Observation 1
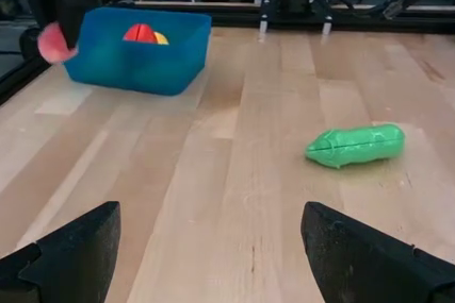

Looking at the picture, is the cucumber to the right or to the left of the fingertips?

right

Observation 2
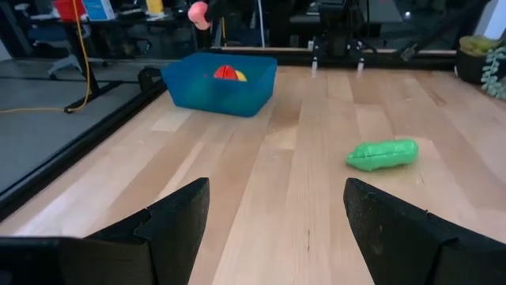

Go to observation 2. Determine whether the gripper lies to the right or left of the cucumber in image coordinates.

left

